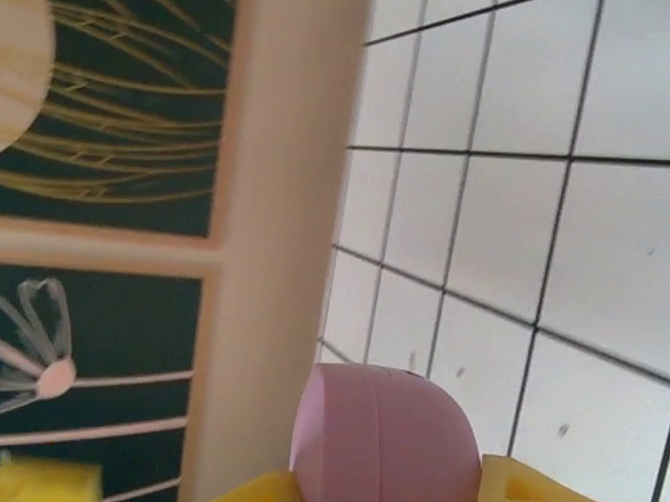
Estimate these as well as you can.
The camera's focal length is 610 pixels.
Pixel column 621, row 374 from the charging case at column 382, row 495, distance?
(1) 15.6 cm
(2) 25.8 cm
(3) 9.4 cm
2
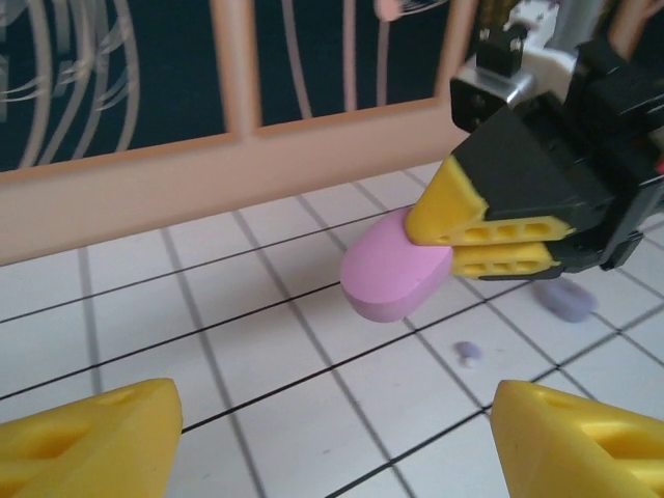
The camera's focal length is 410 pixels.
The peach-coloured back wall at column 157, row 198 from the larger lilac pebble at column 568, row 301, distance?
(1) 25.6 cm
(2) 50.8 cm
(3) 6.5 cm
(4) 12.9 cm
2
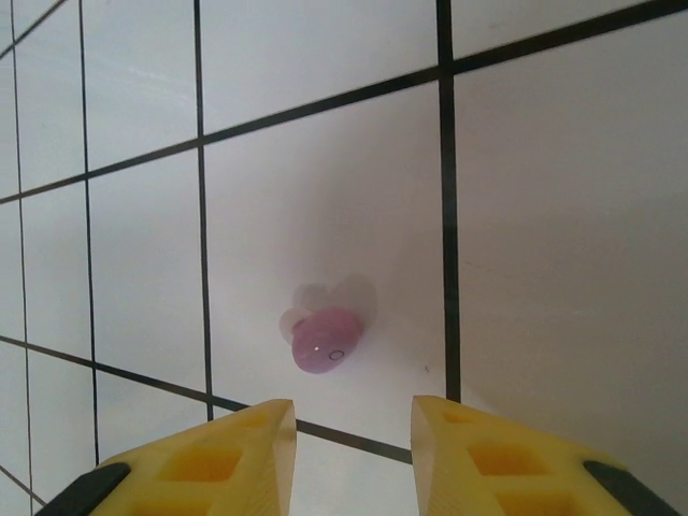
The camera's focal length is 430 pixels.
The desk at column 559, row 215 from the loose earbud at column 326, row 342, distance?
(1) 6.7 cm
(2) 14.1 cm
1
